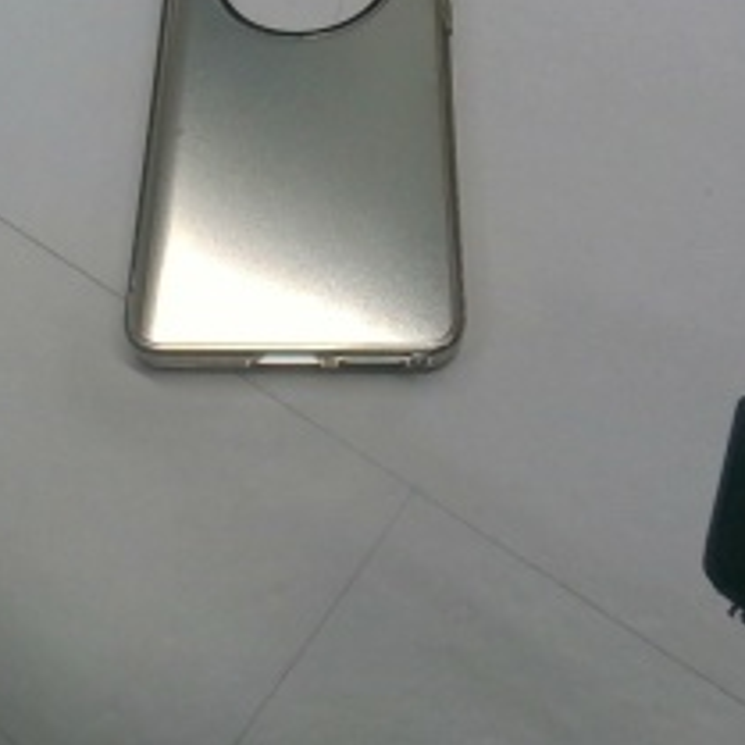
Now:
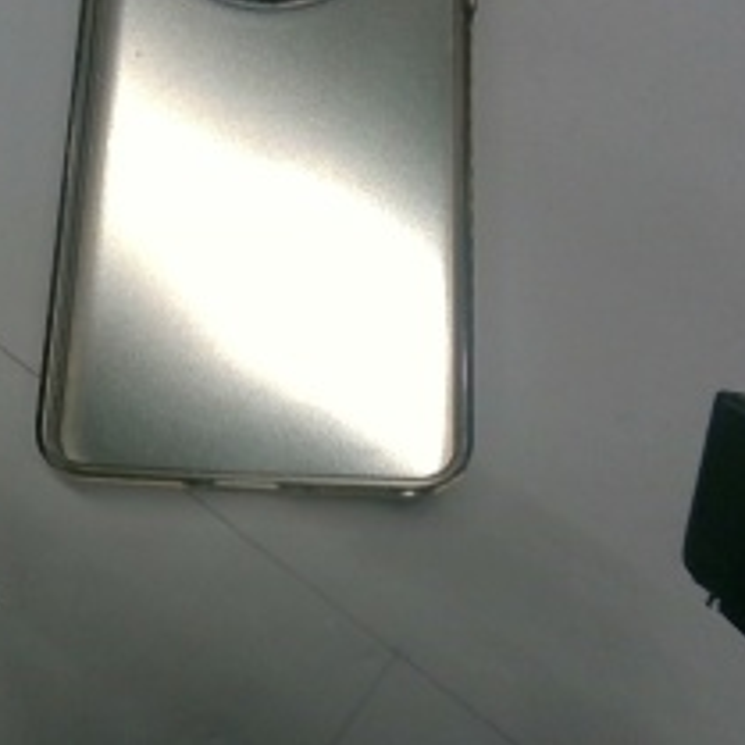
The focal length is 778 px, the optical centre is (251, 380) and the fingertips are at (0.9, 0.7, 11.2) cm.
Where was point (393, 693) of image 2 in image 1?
[411, 521]
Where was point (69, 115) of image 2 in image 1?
[149, 121]
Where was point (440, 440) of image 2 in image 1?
[443, 319]
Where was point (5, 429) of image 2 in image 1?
[93, 336]
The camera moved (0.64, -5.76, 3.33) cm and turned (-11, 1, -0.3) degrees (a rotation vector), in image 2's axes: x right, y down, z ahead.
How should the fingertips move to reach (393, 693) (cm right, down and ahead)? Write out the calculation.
Match in image 1: (411, 521)
Lens distortion: small
Without the rotation = (411, 521) rotated by (11, -1, 0.3) degrees = (394, 371)
Disparity in y = 371 − 693 = -322 px
Pixels from centre = 371 − 380 = -9 px
Depth = (focal length × move down − pixels from centre × move ahead) / disparity = (778 × (-5.76) − (-9) × 3.33) / (-322) = (-4481.28 − (-29.97)) / (-322) = -4451.31 / (-322) = 13.8 cm
Right of the camera = (x − centre x) × depth / focal length = (393 − 251) × 13.8 / 778 = 2.5 cm
Down from the camera = (y − centre y) × depth / focal length = (693 − 380) × 13.8 / 778 = 5.6 cm
Offset = (right, down, depth) − fingertips = (2.5, 5.6, 13.8) − (0.9, 0.7, 11.2) = (1.6, 4.9, 2.6) cm
Would closing now pinch that exact spot? no
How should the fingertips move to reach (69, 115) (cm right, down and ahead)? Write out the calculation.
Match in image 1: (149, 121)
Lens distortion: small
Without the rotation = (149, 121) rotated by (11, -1, 0.3) degrees = (127, -60)
Disparity in y = -60 − 115 = -175 px
Pixels from centre = -60 − 380 = -440 px
Depth = (focal length × move down − pixels from centre × move ahead) / disparity = (778 × (-5.76) − (-440) × 3.33) / (-175) = (-4481.28 − (-1465.2)) / (-175) = -3016.08 / (-175) = 17.2 cm
Right of the camera = (x − centre x) × depth / focal length = (69 − 251) × 17.2 / 778 = -4.0 cm
Down from the camera = (y − centre y) × depth / focal length = (115 − 380) × 17.2 / 778 = -5.9 cm
Offset = (right, down, depth) − fingertips = (-4.0, -5.9, 17.2) − (0.9, 0.7, 11.2) = (-4.9, -6.6, 6.0) cm
Would closing now pinch that exact spot? no
